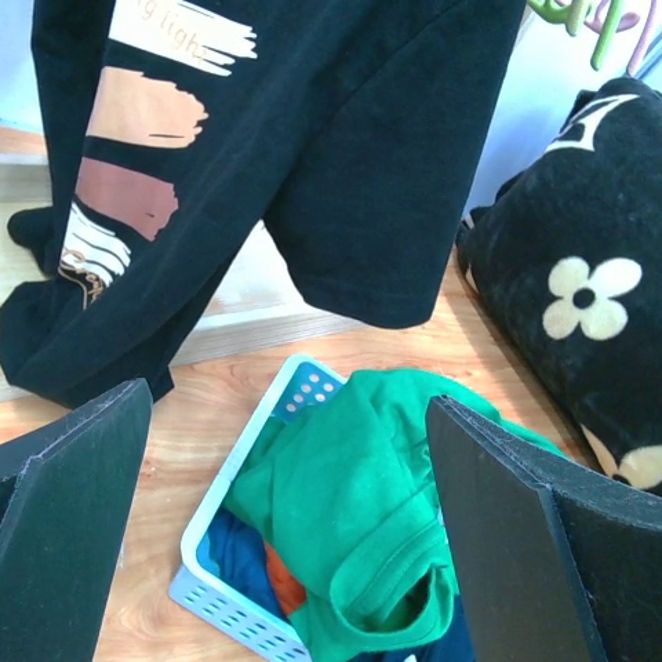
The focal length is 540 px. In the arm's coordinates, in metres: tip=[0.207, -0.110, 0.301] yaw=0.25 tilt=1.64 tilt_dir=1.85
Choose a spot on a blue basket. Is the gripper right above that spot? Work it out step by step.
Blue basket: pixel (304, 382)
Going straight down, the gripper lands at: (102, 650)
Error right in the image ≈ 0.110 m
Error up in the image ≈ 0.212 m
Image right, in the arm's axes = (cos(yaw), sin(yaw)) = (cos(0.25), sin(0.25)) = (0.969, 0.247)
Image up, in the arm's axes = (-sin(yaw), cos(yaw)) = (-0.247, 0.969)
Move = error right × image right + error up × image up = 0.110 × (0.969, 0.247) + 0.212 × (-0.247, 0.969) = (0.054, 0.233) m
New position = tip + move = (0.207, -0.110) + (0.054, 0.233) = (0.261, 0.123) m
Distance to move = √(0.054² + 0.233²) = 0.239 m
Lined up (within 0.02 m)? 0.239 ≥ 0.02, so no
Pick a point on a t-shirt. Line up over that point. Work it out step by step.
T-shirt: pixel (328, 120)
Going straight down, the gripper lands at: (102, 650)
Error right in the image ≈ 0.012 m
Error up in the image ≈ 0.169 m
Image right, in the arm's axes = (cos(yaw), sin(yaw)) = (cos(0.25), sin(0.25)) = (0.969, 0.247)
Image up, in the arm's axes = (-sin(yaw), cos(yaw)) = (-0.247, 0.969)
Move = error right × image right + error up × image up = 0.012 × (0.969, 0.247) + 0.169 × (-0.247, 0.969) = (-0.030, 0.167) m
New position = tip + move = (0.207, -0.110) + (-0.030, 0.167) = (0.177, 0.057) m
Distance to move = √((-0.030)² + 0.167²) = 0.170 m
Lined up to begin with (within 0.02 m)? 0.170 ≥ 0.02, so no
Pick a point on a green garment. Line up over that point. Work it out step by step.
Green garment: pixel (334, 486)
Going straight down, the gripper lands at: (102, 650)
Error right in the image ≈ 0.088 m
Error up in the image ≈ 0.061 m
Image right, in the arm's axes = (cos(yaw), sin(yaw)) = (cos(0.25), sin(0.25)) = (0.969, 0.247)
Image up, in the arm's axes = (-sin(yaw), cos(yaw)) = (-0.247, 0.969)
Move = error right × image right + error up × image up = 0.088 × (0.969, 0.247) + 0.061 × (-0.247, 0.969) = (0.070, 0.081) m
New position = tip + move = (0.207, -0.110) + (0.070, 0.081) = (0.277, -0.029) m
Distance to move = √(0.070² + 0.081²) = 0.107 m
Lined up to begin with (within 0.02 m)? 0.107 ≥ 0.02, so no
